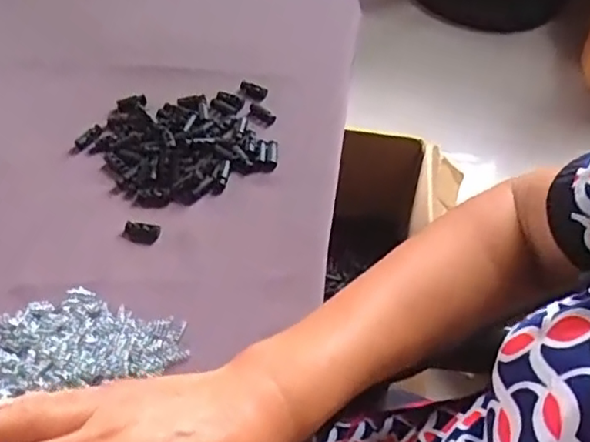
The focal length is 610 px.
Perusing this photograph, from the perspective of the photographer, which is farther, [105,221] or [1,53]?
[1,53]

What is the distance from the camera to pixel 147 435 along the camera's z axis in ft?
0.92

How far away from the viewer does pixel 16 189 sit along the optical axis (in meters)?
0.47

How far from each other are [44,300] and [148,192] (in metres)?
0.11

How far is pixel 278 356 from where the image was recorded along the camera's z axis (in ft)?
1.06

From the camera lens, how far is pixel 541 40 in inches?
64.49

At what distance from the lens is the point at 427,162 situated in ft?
3.19

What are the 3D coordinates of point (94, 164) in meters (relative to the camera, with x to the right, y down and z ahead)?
(-0.159, -0.045, 0.483)

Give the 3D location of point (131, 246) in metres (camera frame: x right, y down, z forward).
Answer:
(-0.116, 0.018, 0.432)

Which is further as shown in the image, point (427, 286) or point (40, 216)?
point (40, 216)

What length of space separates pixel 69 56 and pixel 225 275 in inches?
11.15

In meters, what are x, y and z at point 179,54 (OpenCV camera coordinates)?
(-0.101, -0.146, 0.534)

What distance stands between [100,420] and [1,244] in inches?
7.94

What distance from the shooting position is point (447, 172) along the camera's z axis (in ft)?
3.19

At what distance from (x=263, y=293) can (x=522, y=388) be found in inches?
7.93

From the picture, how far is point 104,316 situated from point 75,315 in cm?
1.8

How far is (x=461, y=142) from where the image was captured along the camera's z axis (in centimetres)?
186.1

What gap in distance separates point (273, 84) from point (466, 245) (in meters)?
0.26

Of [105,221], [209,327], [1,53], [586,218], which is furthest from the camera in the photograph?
[1,53]

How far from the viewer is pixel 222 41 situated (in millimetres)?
544

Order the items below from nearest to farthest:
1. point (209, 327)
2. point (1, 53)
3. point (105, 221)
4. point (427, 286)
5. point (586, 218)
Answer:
point (586, 218), point (427, 286), point (209, 327), point (105, 221), point (1, 53)

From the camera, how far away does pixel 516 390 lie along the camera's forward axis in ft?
0.83

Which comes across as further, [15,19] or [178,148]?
[15,19]
